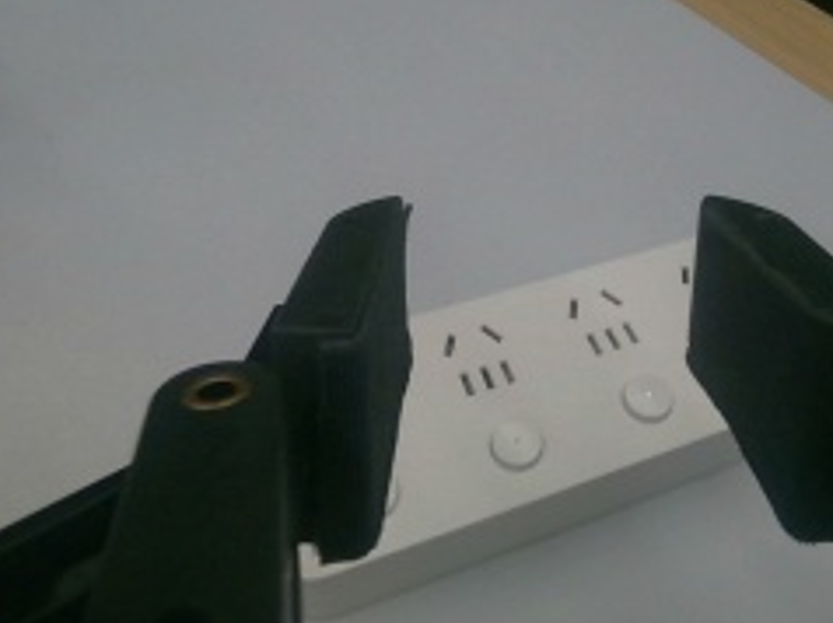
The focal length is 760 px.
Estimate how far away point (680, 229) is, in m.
0.31
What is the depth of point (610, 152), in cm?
34.0
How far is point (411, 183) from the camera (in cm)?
32.2
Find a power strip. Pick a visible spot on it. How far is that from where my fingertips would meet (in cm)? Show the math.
Where the fingertips would meet: at (528, 253), depth ~ 11.2 cm
Power strip: at (558, 414), depth ~ 21.7 cm
Forward = object depth - fingertip depth = 21.7 - 11.2 = 10.5 cm
Right of the fingertips ~ 1.7 cm
Down from the fingertips ~ 5.2 cm
Total distance = sqrt(forward**2 + right**2 + down**2) = sqrt(10.5**2 + 1.7**2 + 5.2**2) = 11.8 cm
